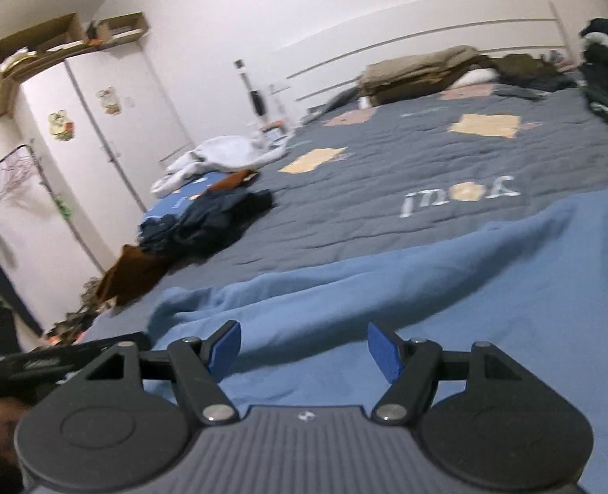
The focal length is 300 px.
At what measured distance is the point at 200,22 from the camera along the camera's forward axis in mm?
1607

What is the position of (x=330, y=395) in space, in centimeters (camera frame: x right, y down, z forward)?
(2.3, 13.0, 23.6)

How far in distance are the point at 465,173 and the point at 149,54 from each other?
265.7cm

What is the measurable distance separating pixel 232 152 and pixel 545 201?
1125 mm

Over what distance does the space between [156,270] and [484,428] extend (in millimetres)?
713

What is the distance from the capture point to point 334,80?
5.118ft

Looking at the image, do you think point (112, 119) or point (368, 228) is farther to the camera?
point (112, 119)

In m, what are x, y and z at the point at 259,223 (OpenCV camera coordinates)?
(-0.098, -0.051, 0.642)

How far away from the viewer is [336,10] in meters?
1.30

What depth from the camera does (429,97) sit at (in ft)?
3.52

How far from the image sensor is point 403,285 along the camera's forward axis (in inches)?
10.52

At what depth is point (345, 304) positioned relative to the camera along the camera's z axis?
26.7 centimetres

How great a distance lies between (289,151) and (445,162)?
2.408ft

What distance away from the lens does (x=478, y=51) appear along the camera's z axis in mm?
1058

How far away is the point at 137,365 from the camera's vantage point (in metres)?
0.07

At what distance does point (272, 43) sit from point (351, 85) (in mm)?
623

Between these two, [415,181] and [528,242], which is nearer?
[528,242]

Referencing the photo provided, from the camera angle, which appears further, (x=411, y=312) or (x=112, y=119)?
(x=112, y=119)

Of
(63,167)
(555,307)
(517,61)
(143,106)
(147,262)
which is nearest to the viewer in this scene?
(555,307)

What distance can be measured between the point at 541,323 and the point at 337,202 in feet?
1.42

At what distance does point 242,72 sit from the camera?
180.8cm

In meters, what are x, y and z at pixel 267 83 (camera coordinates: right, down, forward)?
(-0.251, -1.128, 1.808)

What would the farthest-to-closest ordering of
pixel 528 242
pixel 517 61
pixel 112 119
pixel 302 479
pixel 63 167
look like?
pixel 112 119 → pixel 63 167 → pixel 517 61 → pixel 528 242 → pixel 302 479
